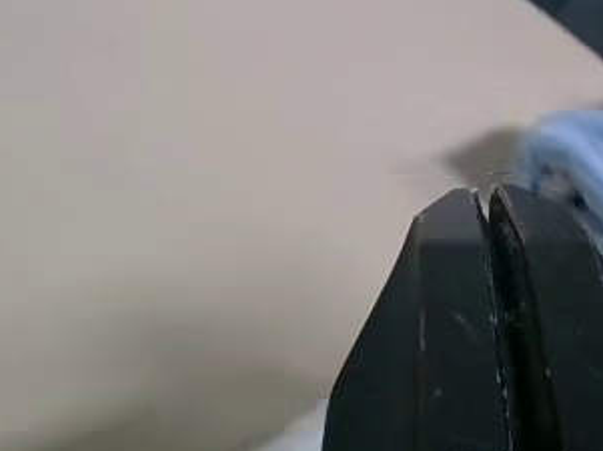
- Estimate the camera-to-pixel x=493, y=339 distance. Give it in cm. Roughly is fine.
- 7 cm
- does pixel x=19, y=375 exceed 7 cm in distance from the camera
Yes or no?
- Yes
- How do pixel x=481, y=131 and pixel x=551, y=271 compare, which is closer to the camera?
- Pixel x=551, y=271
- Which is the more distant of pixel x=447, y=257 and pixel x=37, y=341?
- Pixel x=37, y=341
